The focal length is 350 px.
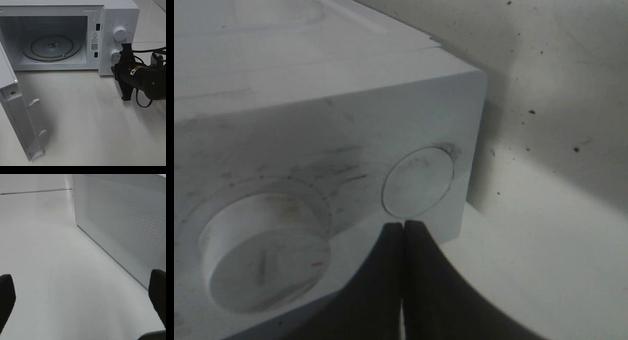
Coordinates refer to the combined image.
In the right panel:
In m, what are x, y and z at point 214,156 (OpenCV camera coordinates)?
(-0.050, 0.000, 0.097)

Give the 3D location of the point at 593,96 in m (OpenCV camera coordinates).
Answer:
(0.063, -0.020, 0.118)

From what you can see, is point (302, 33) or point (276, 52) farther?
point (302, 33)

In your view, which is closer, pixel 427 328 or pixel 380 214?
pixel 427 328

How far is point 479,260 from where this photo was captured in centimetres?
20.3

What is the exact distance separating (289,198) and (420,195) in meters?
0.056

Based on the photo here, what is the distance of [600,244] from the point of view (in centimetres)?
13.0

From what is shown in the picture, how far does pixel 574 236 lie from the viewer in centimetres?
13.9

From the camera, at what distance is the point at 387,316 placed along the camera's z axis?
0.217 feet

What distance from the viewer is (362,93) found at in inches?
4.37

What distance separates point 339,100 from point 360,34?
68mm

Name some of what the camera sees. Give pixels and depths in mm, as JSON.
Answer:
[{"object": "round button", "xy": [416, 181], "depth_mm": 143}]

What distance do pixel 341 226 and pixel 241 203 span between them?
4.1 centimetres

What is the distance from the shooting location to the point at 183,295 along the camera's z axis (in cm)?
11.6

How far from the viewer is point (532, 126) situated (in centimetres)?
14.3

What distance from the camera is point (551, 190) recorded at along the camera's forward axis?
0.472 ft

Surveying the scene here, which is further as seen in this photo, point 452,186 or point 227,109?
point 452,186

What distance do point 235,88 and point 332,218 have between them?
0.182ft
